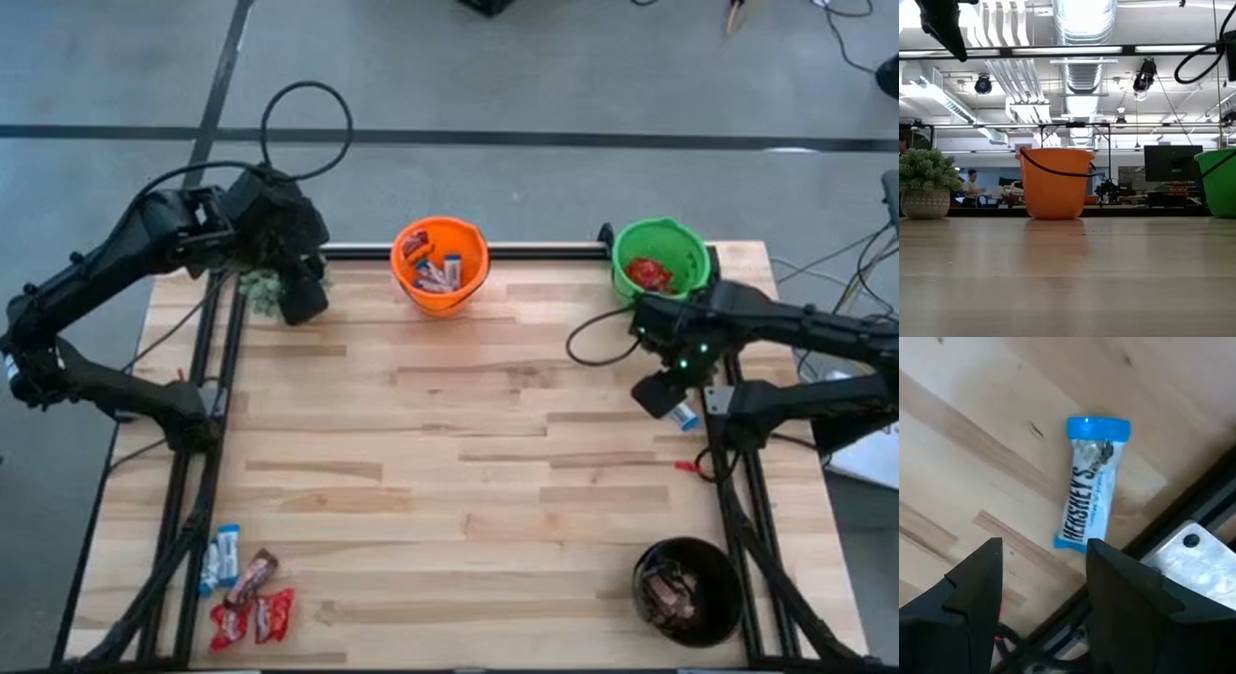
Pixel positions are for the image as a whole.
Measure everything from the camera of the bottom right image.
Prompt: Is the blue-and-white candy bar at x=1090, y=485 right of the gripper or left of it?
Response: right

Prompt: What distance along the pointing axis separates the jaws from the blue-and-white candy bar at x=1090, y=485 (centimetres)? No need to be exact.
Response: 7 cm

